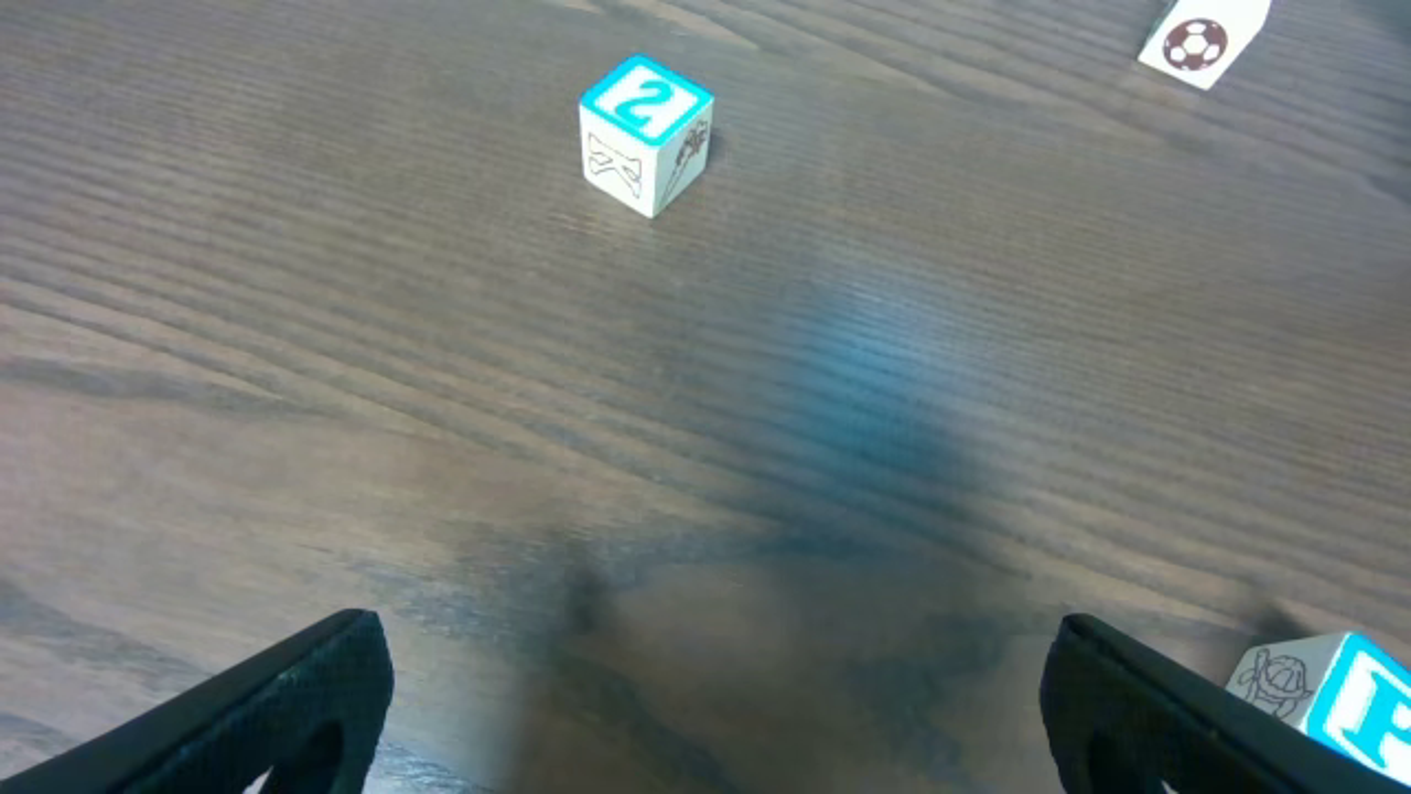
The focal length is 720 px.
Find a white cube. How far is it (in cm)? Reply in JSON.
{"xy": [644, 111], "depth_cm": 20.6}
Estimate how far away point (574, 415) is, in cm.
19.6
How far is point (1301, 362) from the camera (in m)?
0.23
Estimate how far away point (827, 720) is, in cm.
16.7
